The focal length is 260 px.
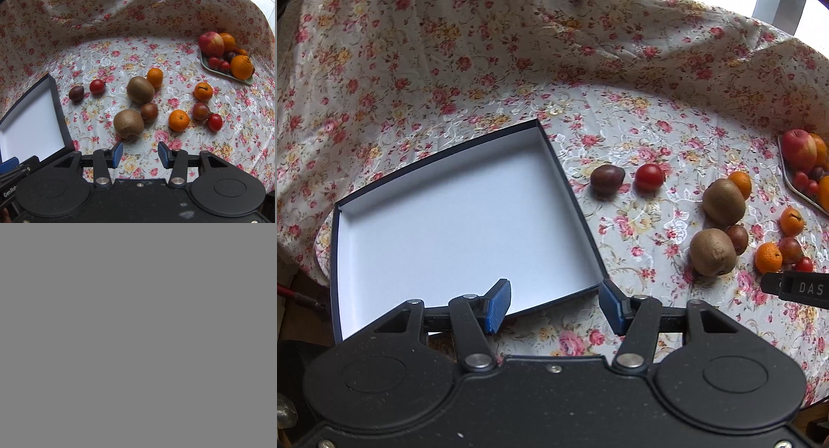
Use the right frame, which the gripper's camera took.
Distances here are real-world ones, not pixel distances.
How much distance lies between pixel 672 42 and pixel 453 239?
44.4cm

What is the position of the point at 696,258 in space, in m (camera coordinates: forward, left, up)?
(0.239, -0.146, -0.036)

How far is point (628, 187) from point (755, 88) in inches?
12.95

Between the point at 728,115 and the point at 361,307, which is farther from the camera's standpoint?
the point at 728,115

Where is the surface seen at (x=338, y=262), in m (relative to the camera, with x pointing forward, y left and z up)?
(0.251, 0.292, -0.051)

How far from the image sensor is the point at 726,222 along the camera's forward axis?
259 mm

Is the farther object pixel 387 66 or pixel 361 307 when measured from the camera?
pixel 387 66

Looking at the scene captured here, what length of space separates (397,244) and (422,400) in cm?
29.8

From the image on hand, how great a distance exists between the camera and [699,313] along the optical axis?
80mm

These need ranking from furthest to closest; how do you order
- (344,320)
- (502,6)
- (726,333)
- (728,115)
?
(728,115)
(502,6)
(344,320)
(726,333)

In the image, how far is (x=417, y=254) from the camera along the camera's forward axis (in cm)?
27.7

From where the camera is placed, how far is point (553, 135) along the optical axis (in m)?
0.351

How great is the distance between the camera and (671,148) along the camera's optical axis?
0.331 m

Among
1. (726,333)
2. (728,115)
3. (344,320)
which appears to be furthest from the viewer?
(728,115)

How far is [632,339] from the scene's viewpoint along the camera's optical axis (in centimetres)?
7.0

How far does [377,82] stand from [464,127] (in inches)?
7.83

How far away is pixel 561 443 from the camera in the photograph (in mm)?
35

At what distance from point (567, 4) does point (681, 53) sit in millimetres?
206

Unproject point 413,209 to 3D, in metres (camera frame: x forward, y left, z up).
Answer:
(0.304, 0.188, 0.020)

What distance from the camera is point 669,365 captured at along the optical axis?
0.180ft

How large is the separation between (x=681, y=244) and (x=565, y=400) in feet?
0.868

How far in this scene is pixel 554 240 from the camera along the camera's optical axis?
0.276 metres
